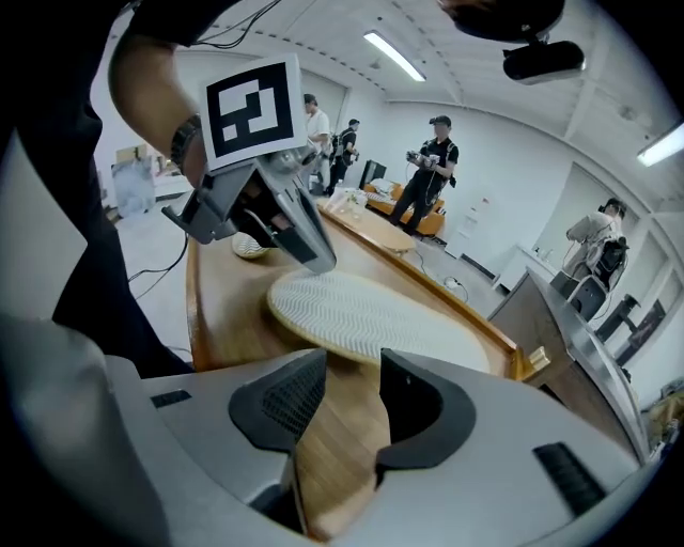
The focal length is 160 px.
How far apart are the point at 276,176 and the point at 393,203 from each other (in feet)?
10.735

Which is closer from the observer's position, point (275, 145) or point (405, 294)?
point (275, 145)

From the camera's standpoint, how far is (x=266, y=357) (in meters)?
0.128

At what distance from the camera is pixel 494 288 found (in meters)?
1.978

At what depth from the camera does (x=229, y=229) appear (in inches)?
4.95

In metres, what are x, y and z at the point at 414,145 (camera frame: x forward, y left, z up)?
(2.764, -1.366, 2.696)

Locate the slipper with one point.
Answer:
(364, 311)

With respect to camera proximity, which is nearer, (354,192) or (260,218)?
(260,218)

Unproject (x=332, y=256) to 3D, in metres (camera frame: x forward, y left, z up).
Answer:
(0.172, 0.018, 0.017)

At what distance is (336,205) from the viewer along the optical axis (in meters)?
1.182

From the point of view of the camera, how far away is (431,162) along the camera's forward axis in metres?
1.394

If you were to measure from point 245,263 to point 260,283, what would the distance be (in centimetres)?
5.1

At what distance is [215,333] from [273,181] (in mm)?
151

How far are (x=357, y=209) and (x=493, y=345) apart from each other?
1164 millimetres

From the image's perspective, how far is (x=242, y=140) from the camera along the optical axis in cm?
7.4

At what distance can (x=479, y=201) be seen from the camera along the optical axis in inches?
80.54

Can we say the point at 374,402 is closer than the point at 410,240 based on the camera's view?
Yes

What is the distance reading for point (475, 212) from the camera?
212.0cm
